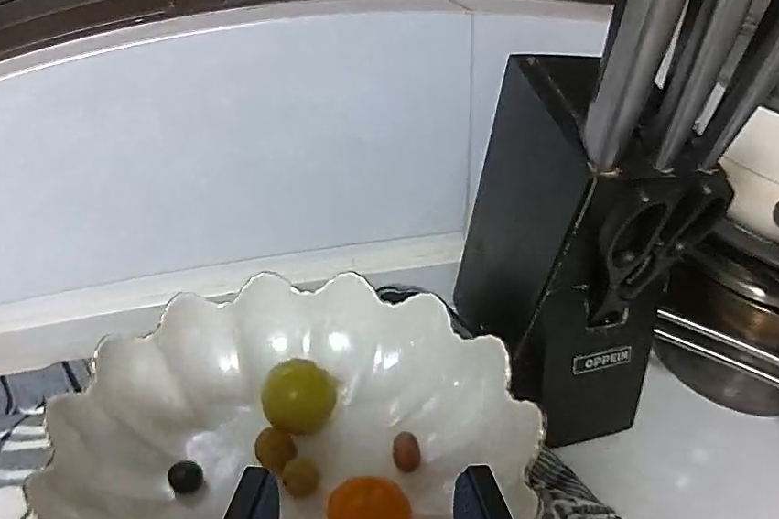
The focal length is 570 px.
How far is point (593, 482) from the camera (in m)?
0.330
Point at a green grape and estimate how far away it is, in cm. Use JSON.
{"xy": [299, 394], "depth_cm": 34.8}
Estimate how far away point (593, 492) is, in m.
0.323
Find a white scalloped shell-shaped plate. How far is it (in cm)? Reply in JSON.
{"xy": [139, 433], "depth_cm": 34.5}
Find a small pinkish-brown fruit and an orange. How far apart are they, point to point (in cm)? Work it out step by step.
Small pinkish-brown fruit: at (406, 448), depth ≈ 33.6 cm
Orange: at (370, 515), depth ≈ 27.9 cm
Gap across the image ≈ 3.2 cm
Depth gap = 33.6 - 27.9 = 5.7 cm
Straight-line distance = √(gap across the image² + depth gap²) = √(3.2² + 5.7²) = 6.5 cm
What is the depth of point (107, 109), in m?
0.346
